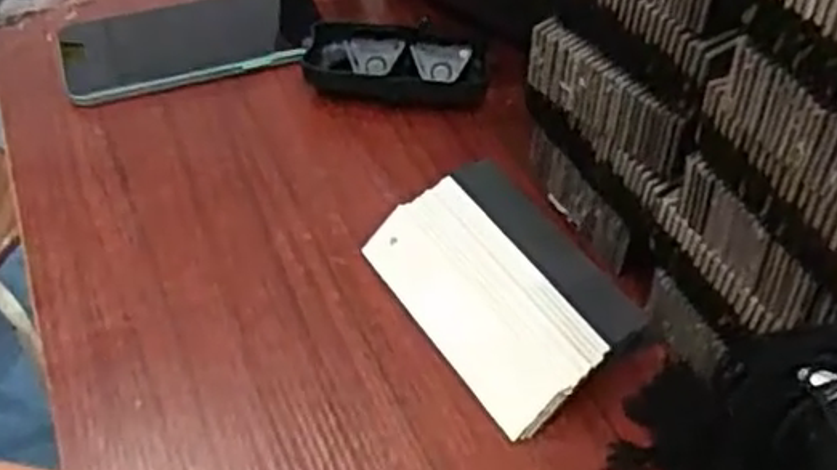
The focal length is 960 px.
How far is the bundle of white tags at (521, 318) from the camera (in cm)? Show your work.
Edge pixels: (399, 204), (573, 391)
True size: about 12.0 cm
Size in the image = sqrt((573 - 399)^2 + (391 - 204)^2) = 255 px
Distance from the camera = focal length * true size / size in the image = 960 * 12.0 / 255 = 45.2 cm
